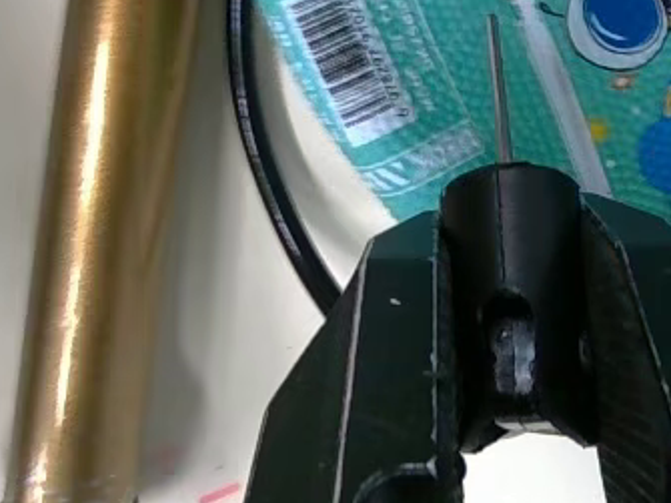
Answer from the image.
point (413,87) vs point (159,185) closest: point (413,87)
sensor-to-point (557,189) distance (centimetres): 9.0
point (461,263) or point (331,11) nearer camera: point (461,263)
farther from viewpoint point (189,23) vs point (261,473): point (189,23)
